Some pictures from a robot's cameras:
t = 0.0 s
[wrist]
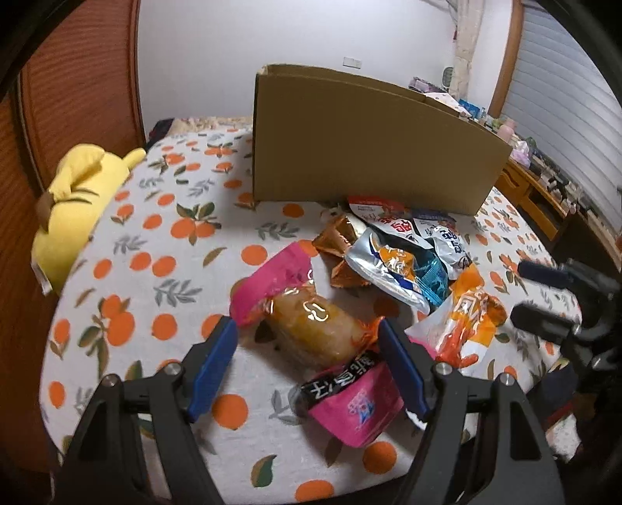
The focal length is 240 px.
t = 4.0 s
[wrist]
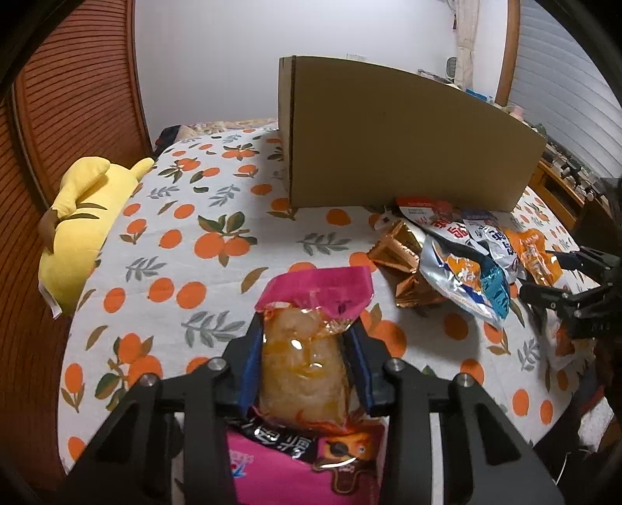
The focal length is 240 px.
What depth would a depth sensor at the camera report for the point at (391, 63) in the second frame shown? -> Close to 154.2cm.
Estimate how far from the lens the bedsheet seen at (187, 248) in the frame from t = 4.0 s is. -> Somewhere near 16.3cm.
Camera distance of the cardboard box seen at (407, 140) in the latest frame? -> I'd estimate 15.8cm.
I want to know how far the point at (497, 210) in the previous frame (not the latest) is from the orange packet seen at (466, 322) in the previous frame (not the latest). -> Roughly 32.3cm in a straight line.
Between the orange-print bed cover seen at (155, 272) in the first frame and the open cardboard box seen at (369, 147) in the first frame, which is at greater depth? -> The open cardboard box.
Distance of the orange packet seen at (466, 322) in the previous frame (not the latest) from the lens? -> Roughly 14.5cm from the viewpoint.
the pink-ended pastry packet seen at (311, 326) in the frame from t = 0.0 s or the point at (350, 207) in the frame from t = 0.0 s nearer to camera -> The pink-ended pastry packet seen at (311, 326) in the frame from t = 0.0 s, I think.
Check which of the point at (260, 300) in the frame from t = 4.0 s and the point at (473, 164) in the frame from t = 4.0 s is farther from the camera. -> The point at (473, 164) in the frame from t = 4.0 s is more distant.
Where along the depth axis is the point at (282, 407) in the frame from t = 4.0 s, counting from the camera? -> Maybe 8.0cm.
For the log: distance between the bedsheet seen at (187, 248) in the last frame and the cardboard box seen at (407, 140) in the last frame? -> Approximately 18.8cm.
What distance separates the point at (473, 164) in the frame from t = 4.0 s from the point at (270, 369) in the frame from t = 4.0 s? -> approx 23.9cm
